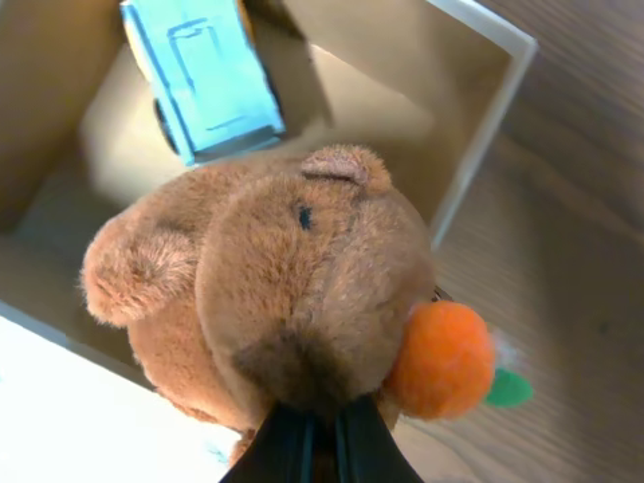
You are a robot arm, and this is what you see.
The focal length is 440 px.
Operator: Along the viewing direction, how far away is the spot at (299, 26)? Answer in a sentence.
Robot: It's 24.6 centimeters away.
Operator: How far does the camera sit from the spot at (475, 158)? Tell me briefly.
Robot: Close to 16.8 centimeters.
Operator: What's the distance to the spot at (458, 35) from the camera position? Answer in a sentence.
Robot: It's about 18.0 centimeters away.
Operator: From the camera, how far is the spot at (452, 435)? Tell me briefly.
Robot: Roughly 27.0 centimeters.
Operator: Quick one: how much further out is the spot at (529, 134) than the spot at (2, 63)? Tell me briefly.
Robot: Roughly 11.0 centimeters.
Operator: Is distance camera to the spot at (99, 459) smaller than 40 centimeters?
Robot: yes
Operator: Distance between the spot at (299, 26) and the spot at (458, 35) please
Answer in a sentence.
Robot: I'd say 10.2 centimeters.
